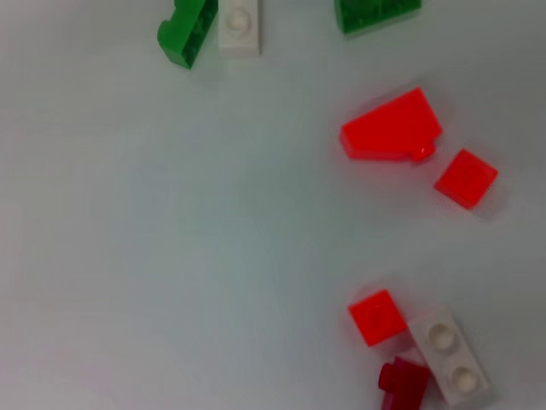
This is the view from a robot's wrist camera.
Depth-wise, of the dark red block at 403,385 and the spot at pixel 189,155, the nearer is the dark red block at 403,385.
Depth-wise, of the spot at pixel 96,88 and the white block at 448,354, the nearer is the white block at 448,354.
The dark red block at 403,385 and the small red block at 377,317 sit about 24 millimetres from each other.
Seen from the camera, the spot at pixel 144,324 lies at a depth of 198 millimetres.
The white block at 448,354 and the spot at pixel 328,59 sit about 120 millimetres from each other.
The depth at the small red block at 377,317 is 187 millimetres.
